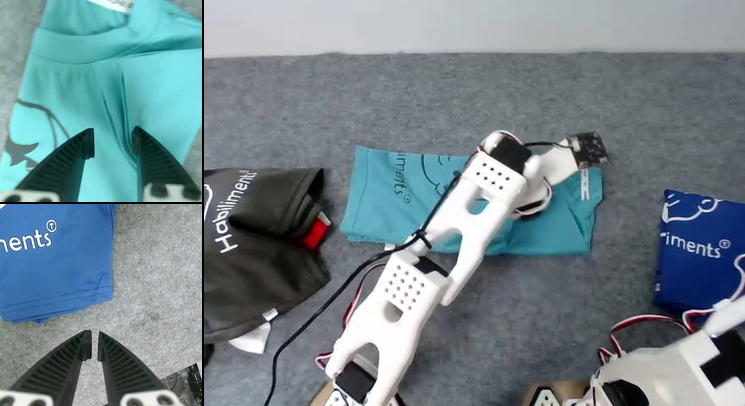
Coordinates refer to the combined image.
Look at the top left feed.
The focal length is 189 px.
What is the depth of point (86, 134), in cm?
12.2
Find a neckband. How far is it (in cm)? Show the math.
Pixel: (94, 44)
Edges: (33, 54), (158, 18)
Size in the image = √((158 − 33)² + (54 − 18)²) = 130 px
True size ≈ 9.7 cm
Distance from the camera = focal length × true size ÷ size in the image = 189 × 9.7 ÷ 130 = 14.1 cm
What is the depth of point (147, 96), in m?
0.136
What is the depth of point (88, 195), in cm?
15.6
